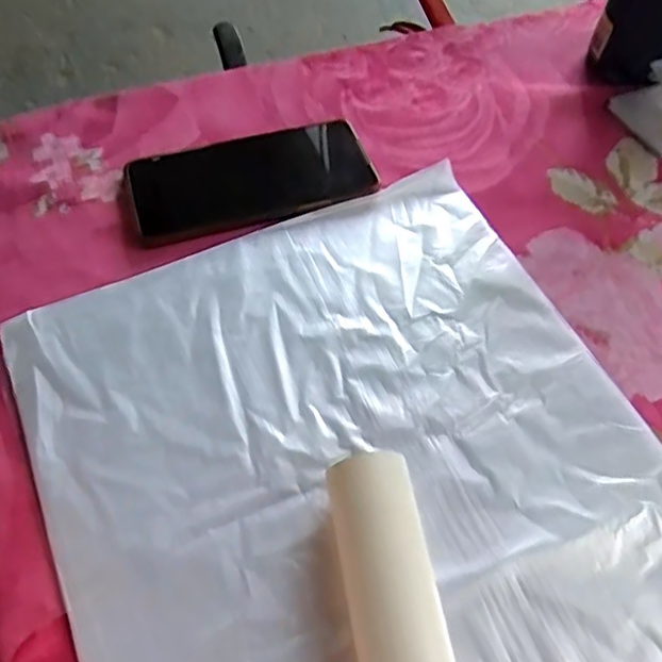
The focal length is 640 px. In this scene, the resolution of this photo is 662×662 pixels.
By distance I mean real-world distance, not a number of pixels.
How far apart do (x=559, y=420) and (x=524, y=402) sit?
0.02 meters

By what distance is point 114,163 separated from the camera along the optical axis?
0.44m

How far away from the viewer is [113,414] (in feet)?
1.13

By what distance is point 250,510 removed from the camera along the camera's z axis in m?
0.32

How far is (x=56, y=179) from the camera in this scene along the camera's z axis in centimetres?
43.5

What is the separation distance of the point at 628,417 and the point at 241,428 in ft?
0.69

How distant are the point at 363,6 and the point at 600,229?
1.30m

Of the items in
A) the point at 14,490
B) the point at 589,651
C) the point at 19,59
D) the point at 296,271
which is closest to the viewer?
the point at 589,651

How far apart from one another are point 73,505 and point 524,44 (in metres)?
0.48

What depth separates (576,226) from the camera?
1.398ft

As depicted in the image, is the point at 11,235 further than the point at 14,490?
Yes

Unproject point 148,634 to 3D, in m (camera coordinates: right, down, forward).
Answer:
(-0.082, 0.137, 0.290)

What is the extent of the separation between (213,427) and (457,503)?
0.435 ft

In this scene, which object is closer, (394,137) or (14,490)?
(14,490)

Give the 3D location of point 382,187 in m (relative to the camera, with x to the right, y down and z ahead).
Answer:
(0.035, -0.096, 0.432)

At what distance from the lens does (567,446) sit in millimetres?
340

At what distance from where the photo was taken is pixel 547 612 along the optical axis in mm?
298

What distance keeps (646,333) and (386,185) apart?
0.19 meters

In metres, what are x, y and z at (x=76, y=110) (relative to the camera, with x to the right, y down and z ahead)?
(-0.184, -0.159, 0.465)

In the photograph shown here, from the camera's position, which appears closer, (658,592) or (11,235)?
(658,592)

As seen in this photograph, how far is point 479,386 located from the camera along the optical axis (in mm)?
361

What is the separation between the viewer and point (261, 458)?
1.097 feet

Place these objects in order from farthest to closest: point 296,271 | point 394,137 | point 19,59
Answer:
point 19,59 > point 394,137 > point 296,271
